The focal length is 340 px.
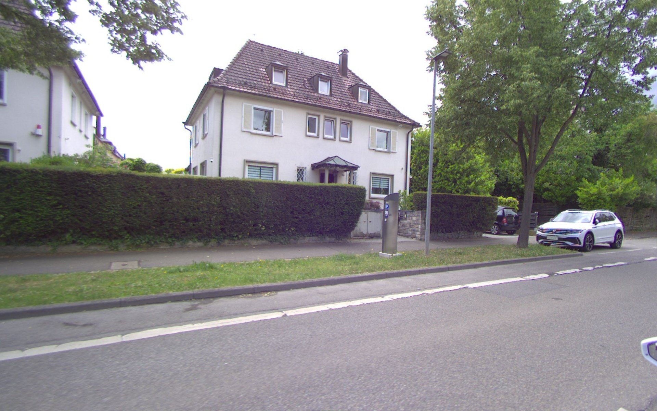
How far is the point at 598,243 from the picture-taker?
15757 millimetres

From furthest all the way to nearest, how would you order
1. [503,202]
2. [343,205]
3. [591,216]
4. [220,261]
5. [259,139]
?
1. [503,202]
2. [259,139]
3. [591,216]
4. [343,205]
5. [220,261]

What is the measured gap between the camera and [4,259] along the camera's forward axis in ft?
24.1

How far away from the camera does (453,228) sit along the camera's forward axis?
50.2 feet

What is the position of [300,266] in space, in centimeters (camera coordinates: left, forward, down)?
(71, 784, 130)

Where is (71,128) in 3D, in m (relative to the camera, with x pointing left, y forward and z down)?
(12.49, 16.19, -3.67)

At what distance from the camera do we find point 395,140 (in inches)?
879

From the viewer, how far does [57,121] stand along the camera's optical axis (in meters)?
13.8

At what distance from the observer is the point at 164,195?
9240 millimetres

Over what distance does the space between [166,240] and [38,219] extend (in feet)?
9.33

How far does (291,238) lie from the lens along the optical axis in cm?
1148

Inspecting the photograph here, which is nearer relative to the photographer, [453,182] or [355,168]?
[355,168]

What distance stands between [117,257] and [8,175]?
292 centimetres

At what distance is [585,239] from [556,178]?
494 inches

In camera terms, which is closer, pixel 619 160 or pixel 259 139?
pixel 259 139

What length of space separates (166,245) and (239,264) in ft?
9.72

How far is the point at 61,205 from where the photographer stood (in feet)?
27.6

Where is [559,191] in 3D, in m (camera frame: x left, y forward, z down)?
(-16.43, 24.19, -1.13)

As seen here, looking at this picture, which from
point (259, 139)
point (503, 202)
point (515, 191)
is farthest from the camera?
point (515, 191)

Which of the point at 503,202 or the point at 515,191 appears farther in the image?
the point at 515,191

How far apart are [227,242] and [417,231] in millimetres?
7827

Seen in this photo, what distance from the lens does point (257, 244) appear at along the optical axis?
35.5 ft

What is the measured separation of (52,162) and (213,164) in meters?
7.72
